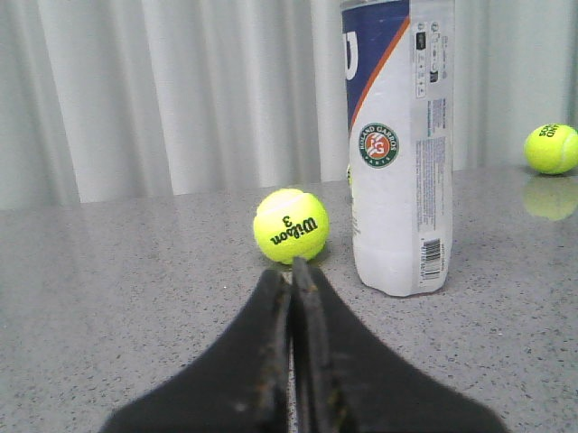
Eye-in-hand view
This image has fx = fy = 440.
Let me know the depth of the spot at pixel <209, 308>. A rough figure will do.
about 34cm
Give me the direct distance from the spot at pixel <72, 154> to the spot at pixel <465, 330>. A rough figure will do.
about 58cm
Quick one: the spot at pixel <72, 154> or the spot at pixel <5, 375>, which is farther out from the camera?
the spot at pixel <72, 154>
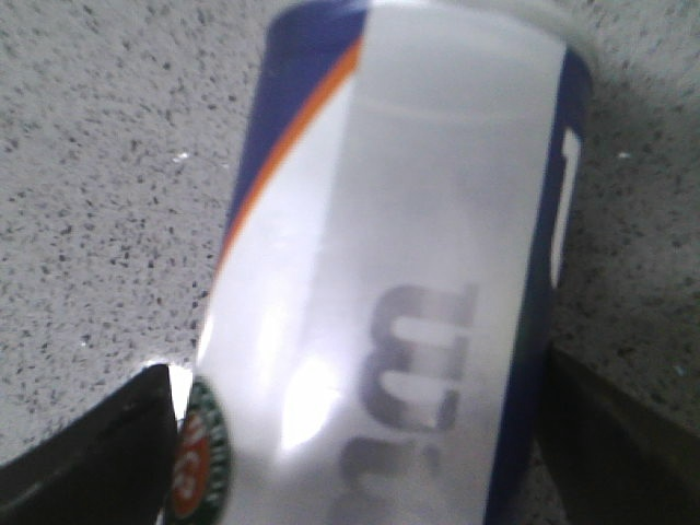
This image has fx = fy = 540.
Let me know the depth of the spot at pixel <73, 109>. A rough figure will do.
about 18cm
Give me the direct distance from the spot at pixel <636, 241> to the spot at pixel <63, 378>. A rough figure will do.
about 18cm
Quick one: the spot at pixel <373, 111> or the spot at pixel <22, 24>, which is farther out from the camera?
the spot at pixel <22, 24>
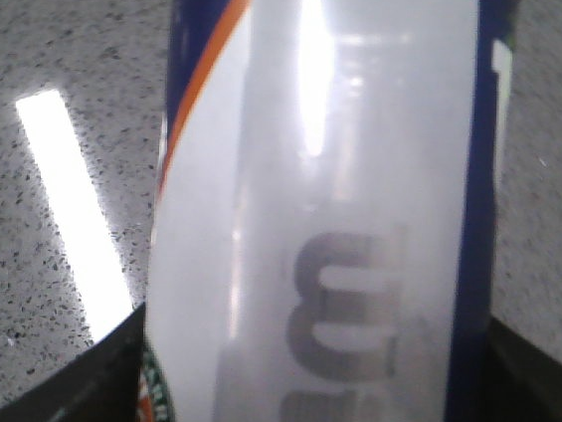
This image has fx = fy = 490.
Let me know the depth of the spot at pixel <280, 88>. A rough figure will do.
about 7cm
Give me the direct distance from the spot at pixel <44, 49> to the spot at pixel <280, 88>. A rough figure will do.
about 22cm
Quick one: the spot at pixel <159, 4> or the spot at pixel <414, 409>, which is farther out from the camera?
the spot at pixel <159, 4>
